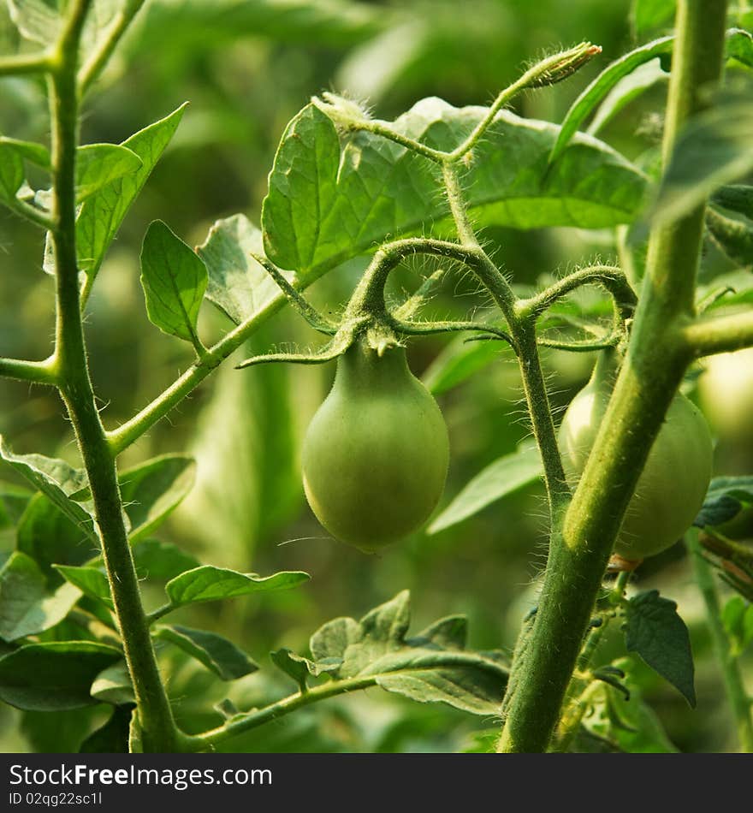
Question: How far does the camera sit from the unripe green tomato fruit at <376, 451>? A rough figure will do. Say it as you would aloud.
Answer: Thirty-three centimetres

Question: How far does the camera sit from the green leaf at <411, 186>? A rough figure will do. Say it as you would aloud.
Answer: Thirty-eight centimetres

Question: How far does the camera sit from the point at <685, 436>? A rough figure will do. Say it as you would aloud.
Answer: Thirty-four centimetres

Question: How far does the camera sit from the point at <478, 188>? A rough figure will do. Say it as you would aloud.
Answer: Thirty-nine centimetres

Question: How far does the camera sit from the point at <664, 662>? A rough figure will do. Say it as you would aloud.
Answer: Thirty-four centimetres

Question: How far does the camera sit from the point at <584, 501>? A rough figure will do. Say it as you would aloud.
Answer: Thirty-two centimetres

